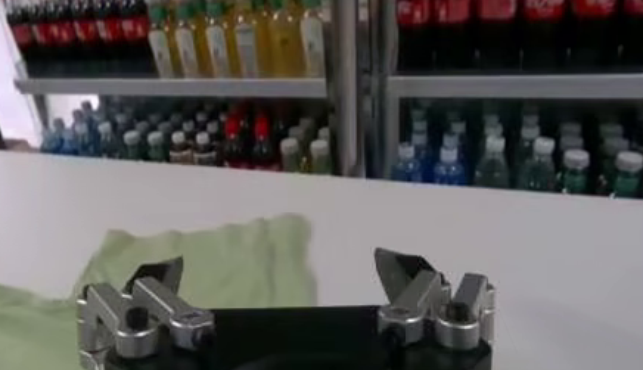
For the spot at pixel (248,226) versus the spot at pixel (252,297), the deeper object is the spot at pixel (248,226).
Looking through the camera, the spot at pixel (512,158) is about 1.02m away.
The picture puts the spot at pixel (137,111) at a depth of 1.31m.
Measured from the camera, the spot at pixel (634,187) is 0.90m away.
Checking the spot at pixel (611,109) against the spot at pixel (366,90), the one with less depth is the spot at pixel (366,90).
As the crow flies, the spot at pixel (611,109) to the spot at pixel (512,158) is 0.23m.
